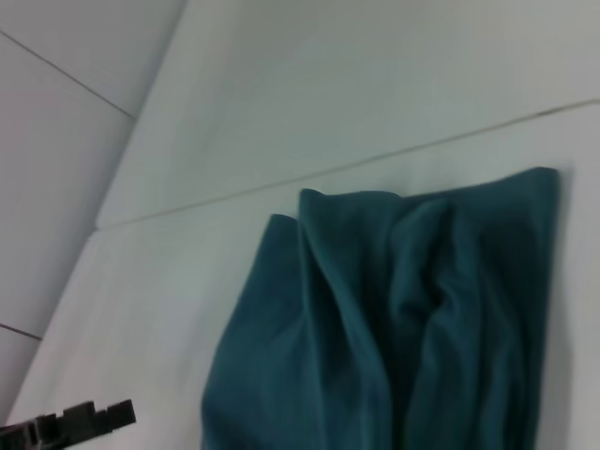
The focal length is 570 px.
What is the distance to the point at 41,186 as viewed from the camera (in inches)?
34.49

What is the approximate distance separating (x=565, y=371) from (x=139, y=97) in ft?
2.849

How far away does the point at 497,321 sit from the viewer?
316 millimetres

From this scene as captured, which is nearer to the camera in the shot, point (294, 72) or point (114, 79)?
point (294, 72)

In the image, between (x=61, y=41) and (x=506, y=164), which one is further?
(x=61, y=41)

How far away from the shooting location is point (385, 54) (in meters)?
0.529

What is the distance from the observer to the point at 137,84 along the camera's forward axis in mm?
989

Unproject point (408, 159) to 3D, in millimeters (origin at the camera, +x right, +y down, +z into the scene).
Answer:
(81, -53, 445)

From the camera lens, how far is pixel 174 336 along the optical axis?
567 millimetres

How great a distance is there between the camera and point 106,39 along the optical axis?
0.949 meters

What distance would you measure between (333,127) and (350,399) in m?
0.281

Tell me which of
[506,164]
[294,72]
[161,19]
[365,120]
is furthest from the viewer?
[161,19]

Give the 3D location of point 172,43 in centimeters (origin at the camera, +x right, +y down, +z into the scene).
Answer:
(-23.2, -32.1, 99.5)

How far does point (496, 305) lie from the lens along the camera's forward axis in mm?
321

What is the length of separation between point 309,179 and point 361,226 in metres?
0.134

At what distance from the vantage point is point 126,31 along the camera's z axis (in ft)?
3.192

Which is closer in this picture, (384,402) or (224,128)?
(384,402)

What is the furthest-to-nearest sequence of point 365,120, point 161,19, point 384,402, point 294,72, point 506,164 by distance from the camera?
1. point 161,19
2. point 294,72
3. point 365,120
4. point 506,164
5. point 384,402

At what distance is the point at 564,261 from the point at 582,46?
15.5cm

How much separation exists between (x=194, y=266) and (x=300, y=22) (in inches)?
12.45

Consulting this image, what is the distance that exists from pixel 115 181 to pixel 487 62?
0.629 metres

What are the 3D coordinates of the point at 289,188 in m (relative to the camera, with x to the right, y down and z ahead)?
(-0.015, -0.037, 0.542)

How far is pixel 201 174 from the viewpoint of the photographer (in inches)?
27.04
